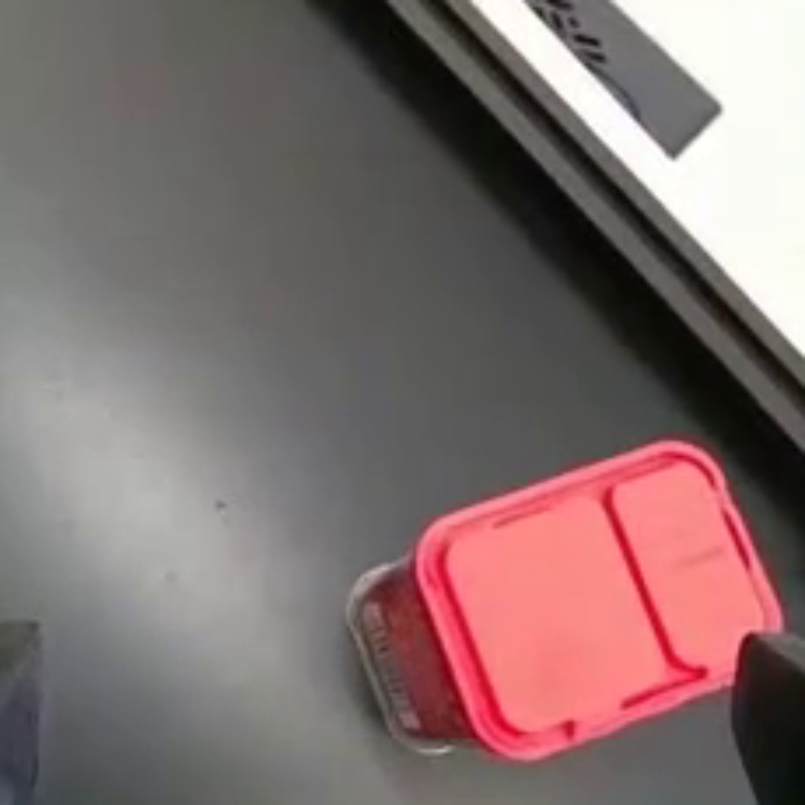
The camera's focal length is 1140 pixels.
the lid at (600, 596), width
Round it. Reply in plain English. Maybe 0.06 m.
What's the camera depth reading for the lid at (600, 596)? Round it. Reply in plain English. The lid at (600, 596) sits about 0.21 m away.
